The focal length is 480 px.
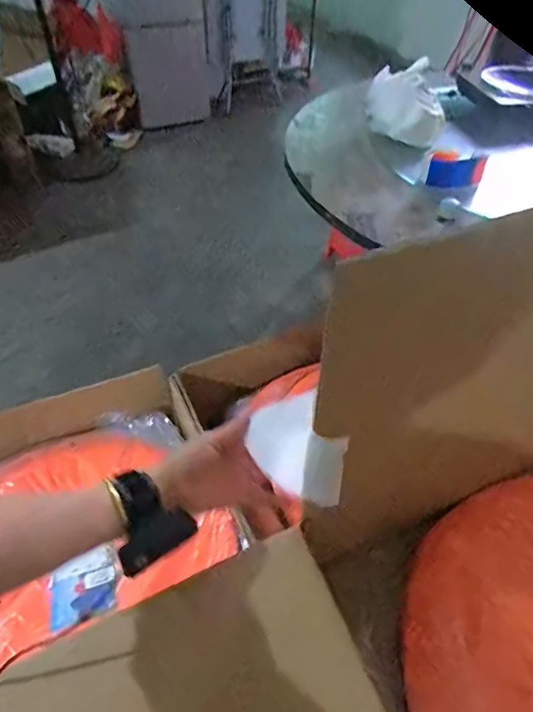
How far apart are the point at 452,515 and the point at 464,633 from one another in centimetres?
14.6

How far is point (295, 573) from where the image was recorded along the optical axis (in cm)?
45.0

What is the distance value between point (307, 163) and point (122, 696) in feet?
4.141

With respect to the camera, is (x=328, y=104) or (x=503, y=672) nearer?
(x=503, y=672)

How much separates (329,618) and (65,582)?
1.931 ft

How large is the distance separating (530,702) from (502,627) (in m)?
0.071

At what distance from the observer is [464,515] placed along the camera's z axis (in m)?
0.649

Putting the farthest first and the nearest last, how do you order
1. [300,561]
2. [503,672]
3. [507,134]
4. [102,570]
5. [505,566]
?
[507,134] → [102,570] → [505,566] → [503,672] → [300,561]

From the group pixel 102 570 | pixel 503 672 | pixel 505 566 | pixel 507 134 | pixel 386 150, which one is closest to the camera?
pixel 503 672

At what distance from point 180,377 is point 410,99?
1046 millimetres

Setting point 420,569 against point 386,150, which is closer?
point 420,569

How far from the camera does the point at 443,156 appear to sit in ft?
4.034

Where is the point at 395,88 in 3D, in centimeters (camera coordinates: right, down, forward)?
(37.6, -77.9, 141.0)

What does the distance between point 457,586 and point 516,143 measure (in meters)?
1.540

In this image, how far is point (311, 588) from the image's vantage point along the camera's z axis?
445mm

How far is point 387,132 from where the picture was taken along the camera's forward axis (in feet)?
4.686

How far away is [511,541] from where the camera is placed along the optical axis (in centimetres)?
61.6

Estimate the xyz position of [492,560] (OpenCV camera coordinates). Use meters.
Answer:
(0.283, 0.255, 0.605)

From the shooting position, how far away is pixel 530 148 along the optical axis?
1.590m

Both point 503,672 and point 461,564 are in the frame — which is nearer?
point 503,672

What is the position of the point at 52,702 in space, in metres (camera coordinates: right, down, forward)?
(-0.217, 0.351, 0.490)

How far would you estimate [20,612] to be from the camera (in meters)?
0.820

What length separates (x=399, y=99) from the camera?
141.3cm
